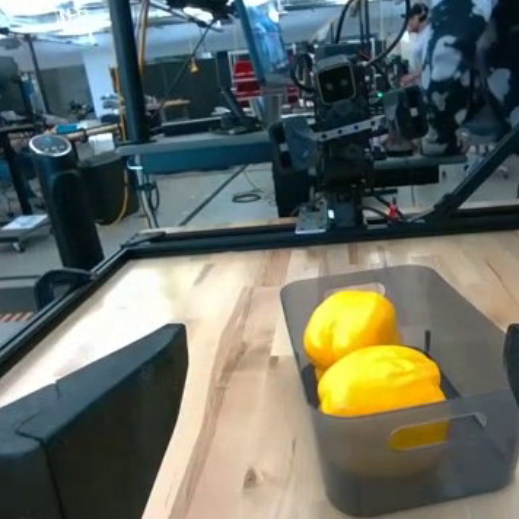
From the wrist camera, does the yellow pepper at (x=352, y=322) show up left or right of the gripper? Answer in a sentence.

To bring the tool in line with the yellow pepper at (x=352, y=322), nudge it right.

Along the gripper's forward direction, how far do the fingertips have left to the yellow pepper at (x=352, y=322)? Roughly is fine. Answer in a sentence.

The forward offset of the yellow pepper at (x=352, y=322) from the gripper's fingertips along the gripper's pointing direction is 0.23 metres.

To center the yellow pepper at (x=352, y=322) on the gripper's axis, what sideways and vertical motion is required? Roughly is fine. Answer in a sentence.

The in-plane displacement from the gripper axis to the yellow pepper at (x=352, y=322) amounts to 0.02 metres to the right and 0.11 metres down.

